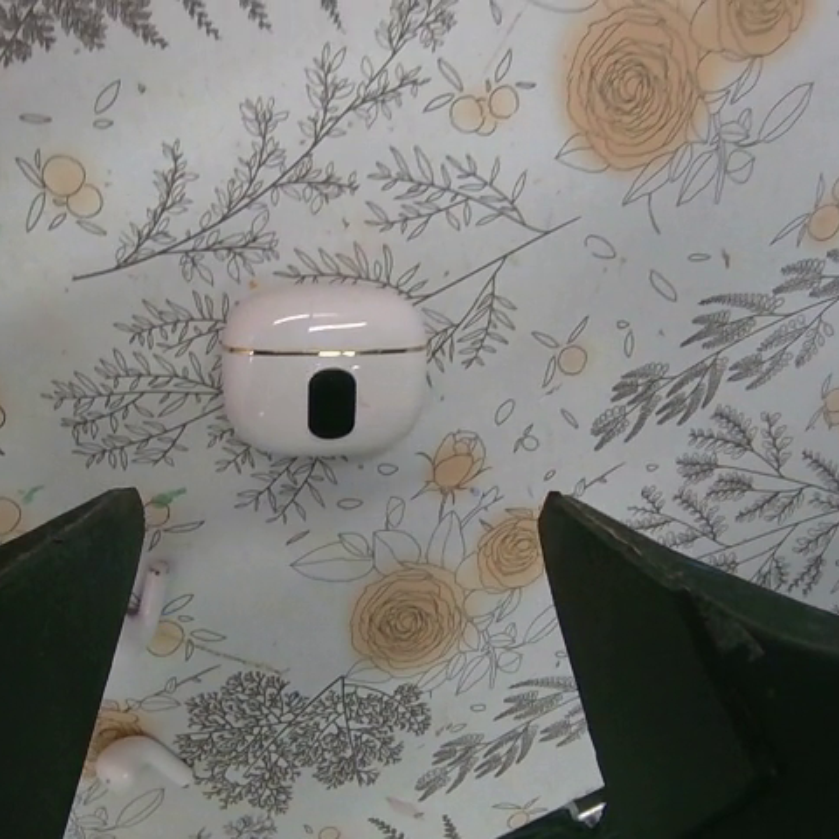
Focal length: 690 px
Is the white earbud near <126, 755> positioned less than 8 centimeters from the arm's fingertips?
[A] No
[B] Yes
A
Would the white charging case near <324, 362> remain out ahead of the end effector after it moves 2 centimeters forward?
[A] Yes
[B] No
A
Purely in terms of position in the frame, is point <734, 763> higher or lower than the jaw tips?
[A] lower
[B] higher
A
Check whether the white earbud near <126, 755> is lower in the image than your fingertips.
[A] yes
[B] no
A
